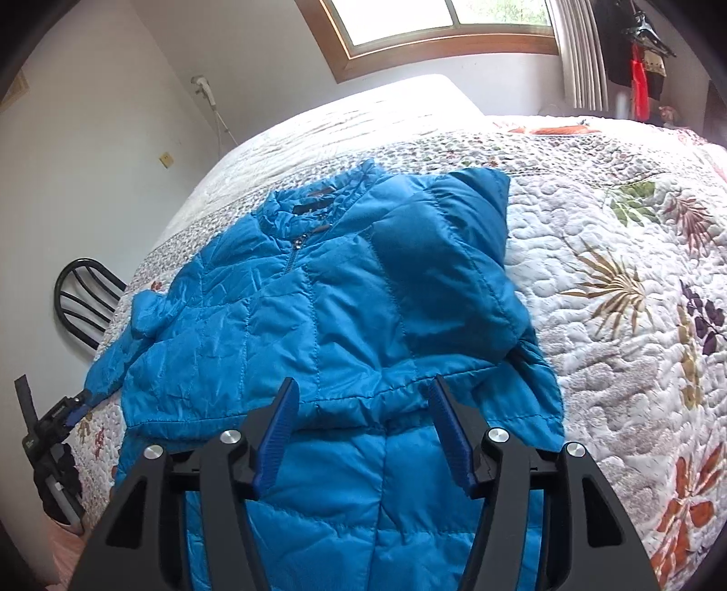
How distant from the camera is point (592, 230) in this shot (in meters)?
0.188

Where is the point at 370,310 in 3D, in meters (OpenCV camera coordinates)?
(0.005, 0.000, 0.197)

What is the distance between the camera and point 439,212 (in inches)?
7.16

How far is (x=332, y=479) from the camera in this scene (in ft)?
0.458

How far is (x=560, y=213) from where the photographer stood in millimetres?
216

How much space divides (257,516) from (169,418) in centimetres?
13.5

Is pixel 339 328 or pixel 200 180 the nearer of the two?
pixel 339 328

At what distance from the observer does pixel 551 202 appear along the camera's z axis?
8.93 inches

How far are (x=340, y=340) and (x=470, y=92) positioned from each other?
1.821m

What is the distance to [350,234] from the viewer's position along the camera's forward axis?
11.25 inches

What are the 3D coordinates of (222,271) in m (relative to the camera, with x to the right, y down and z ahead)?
(-0.194, -0.053, 0.348)

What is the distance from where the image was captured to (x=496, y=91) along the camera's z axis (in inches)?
46.28

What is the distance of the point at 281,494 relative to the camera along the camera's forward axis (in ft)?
0.459

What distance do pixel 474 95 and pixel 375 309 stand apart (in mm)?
1802

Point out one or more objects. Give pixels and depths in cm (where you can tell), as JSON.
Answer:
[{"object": "blue quilted puffer jacket", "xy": [317, 318], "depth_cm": 20.9}, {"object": "wood-framed window", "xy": [435, 32]}, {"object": "bed quilt", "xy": [613, 282]}]

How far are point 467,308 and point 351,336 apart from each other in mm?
80

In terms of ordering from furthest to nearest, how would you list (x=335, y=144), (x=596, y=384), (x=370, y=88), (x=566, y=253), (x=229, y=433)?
(x=370, y=88)
(x=335, y=144)
(x=566, y=253)
(x=596, y=384)
(x=229, y=433)

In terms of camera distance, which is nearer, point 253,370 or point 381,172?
point 253,370
